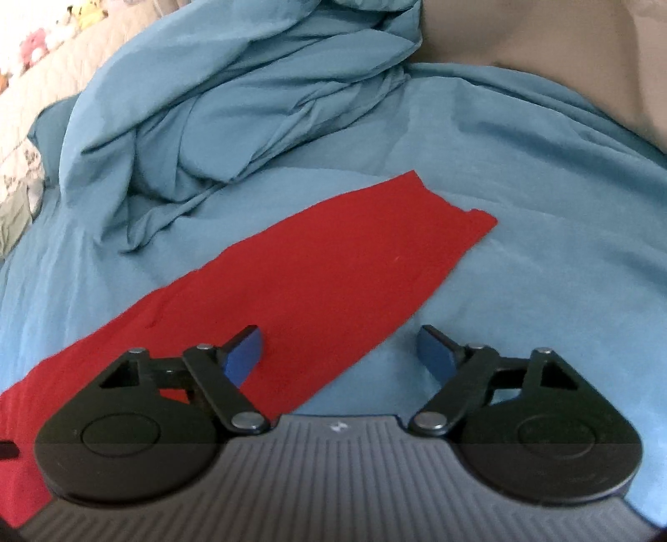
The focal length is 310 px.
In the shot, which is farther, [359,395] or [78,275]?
[78,275]

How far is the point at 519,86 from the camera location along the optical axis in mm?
297

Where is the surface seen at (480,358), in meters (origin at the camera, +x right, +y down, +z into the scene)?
(0.043, 0.029, 0.085)

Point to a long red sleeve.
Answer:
(325,267)

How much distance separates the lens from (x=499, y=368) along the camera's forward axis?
0.082 m

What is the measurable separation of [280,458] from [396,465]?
21mm

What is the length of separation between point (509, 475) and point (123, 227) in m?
0.348

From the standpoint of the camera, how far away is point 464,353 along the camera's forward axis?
93mm

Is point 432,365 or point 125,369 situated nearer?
point 125,369

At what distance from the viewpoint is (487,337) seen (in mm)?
141

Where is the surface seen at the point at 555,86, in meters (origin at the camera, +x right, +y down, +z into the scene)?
(0.276, -0.229, 0.272)

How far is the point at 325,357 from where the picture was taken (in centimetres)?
14.2

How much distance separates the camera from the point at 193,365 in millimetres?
79

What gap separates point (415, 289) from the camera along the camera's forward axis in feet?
0.547

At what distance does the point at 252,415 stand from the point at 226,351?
0.044 m

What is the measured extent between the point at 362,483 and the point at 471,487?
0.019 meters

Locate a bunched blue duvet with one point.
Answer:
(234,104)

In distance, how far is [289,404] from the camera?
131 mm

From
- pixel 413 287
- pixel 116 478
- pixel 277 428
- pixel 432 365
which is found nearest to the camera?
pixel 116 478
